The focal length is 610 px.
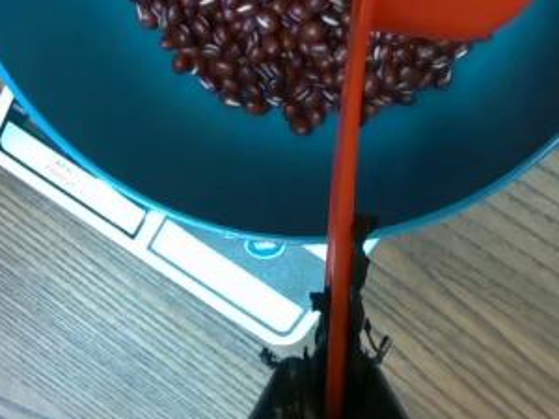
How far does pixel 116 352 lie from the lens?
0.286 m

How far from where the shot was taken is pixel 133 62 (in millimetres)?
183

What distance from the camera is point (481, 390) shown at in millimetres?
258

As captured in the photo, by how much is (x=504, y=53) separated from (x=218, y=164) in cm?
9.0

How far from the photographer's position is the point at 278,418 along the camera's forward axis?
0.244 feet

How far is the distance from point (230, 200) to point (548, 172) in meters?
0.138

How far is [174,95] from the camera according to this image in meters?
0.187

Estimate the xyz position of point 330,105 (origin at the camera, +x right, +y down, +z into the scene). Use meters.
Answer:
(0.017, -0.033, 0.190)

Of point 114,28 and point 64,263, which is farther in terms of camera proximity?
point 64,263

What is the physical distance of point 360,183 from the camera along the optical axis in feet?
0.558

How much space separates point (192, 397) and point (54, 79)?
0.173 metres

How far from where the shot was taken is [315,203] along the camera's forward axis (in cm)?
16.2

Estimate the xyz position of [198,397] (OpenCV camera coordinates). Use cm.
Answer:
(-3.5, 8.4, 28.4)

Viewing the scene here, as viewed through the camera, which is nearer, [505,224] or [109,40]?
[109,40]

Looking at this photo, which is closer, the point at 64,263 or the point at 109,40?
the point at 109,40

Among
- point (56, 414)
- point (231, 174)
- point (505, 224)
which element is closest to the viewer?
point (231, 174)

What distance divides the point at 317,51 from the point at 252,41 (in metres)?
0.020

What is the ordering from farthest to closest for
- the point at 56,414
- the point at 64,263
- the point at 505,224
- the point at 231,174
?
the point at 56,414 → the point at 64,263 → the point at 505,224 → the point at 231,174

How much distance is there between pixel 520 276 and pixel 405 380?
6.8 centimetres

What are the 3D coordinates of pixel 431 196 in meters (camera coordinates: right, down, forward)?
(0.037, -0.003, 0.145)

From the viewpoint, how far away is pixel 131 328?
0.923 feet

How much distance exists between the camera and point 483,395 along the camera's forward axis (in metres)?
0.258

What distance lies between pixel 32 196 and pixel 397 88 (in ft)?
0.561
